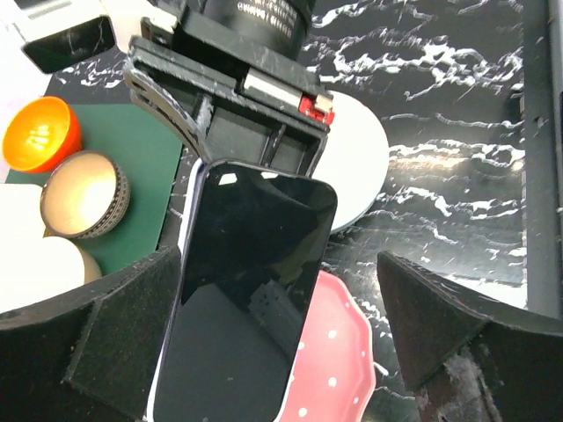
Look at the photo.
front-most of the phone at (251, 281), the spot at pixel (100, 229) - The phone at (251, 281).
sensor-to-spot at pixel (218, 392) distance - 17 cm.
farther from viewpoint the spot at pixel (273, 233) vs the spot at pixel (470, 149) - The spot at pixel (470, 149).
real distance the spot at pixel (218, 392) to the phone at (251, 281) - 6 cm.
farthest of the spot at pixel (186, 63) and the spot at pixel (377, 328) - The spot at pixel (377, 328).
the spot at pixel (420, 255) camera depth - 35 cm.
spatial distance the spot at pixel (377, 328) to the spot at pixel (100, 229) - 33 cm.
